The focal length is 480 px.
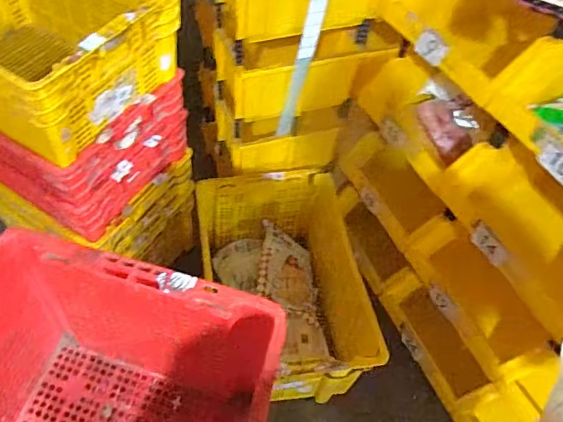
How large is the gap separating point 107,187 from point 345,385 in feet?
2.650

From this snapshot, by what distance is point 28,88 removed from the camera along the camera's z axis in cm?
68.6

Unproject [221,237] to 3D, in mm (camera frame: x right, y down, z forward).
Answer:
(-202, 83, 1555)

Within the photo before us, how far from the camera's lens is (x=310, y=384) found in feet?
4.370

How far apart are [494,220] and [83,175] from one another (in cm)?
94.4

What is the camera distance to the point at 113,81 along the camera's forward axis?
34.79 inches

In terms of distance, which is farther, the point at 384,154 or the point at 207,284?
the point at 384,154

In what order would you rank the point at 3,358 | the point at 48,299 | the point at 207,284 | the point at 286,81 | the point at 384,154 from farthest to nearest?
the point at 384,154
the point at 286,81
the point at 48,299
the point at 3,358
the point at 207,284

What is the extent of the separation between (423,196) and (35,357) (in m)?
1.023

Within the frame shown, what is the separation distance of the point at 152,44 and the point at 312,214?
802mm

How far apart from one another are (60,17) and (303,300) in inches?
41.05

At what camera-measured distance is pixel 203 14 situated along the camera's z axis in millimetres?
1430

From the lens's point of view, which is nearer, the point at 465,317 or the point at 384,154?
the point at 465,317

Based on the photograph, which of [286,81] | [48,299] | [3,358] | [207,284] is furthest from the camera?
[286,81]

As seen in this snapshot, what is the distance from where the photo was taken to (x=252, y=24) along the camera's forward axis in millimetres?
1115

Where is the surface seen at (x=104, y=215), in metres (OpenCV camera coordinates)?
(-0.413, 0.010, 1.055)

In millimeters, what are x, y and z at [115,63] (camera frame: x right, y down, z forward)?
(-318, -282, 854)

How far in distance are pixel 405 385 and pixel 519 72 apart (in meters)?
0.879

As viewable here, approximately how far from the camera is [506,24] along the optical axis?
3.998 feet

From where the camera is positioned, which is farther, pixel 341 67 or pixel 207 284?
pixel 341 67

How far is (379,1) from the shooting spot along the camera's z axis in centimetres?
118.7

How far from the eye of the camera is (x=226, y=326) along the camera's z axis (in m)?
0.591

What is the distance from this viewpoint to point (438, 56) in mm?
1005
